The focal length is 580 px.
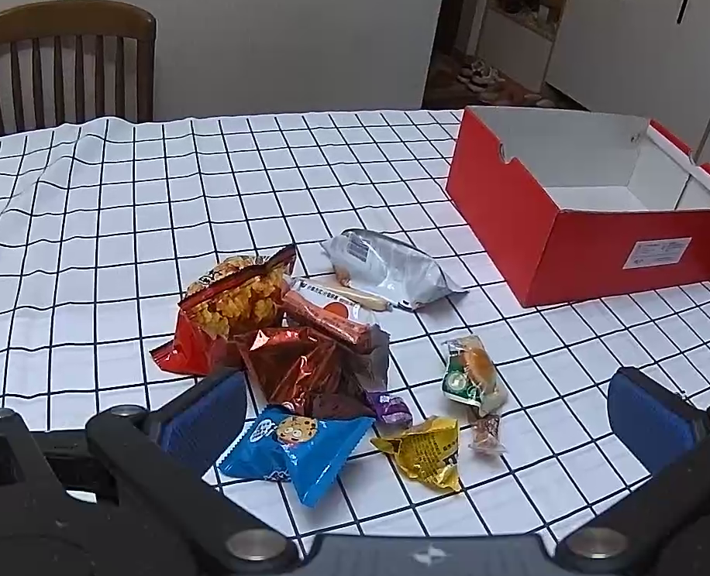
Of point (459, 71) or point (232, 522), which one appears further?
point (459, 71)

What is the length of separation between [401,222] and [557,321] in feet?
0.638

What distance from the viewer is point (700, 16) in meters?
1.797

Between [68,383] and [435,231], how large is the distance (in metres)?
0.388

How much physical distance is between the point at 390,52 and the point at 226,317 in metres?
1.299

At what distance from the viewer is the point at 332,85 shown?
149.0 cm

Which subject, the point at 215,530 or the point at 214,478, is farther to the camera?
the point at 214,478

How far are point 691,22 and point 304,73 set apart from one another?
159.6cm

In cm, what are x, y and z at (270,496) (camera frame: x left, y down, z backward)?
(5.7, 13.5, -35.6)

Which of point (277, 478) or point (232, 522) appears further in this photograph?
point (277, 478)

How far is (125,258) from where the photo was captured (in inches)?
20.21

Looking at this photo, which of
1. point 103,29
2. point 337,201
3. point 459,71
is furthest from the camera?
point 459,71

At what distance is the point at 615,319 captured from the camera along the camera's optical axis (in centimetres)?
52.2

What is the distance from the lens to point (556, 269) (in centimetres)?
49.6

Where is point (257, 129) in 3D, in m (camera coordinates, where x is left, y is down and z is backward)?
(0.130, -0.203, -0.730)

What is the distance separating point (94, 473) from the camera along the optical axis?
92 millimetres

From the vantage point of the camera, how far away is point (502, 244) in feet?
1.796

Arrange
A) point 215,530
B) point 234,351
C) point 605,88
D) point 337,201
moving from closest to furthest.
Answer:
1. point 215,530
2. point 234,351
3. point 337,201
4. point 605,88

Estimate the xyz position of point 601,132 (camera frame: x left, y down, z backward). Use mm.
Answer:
(-305, -193, -660)

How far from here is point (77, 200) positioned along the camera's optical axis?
571 millimetres

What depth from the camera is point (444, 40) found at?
10.622ft

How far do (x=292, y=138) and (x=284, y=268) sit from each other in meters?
0.346

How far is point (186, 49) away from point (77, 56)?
0.270m
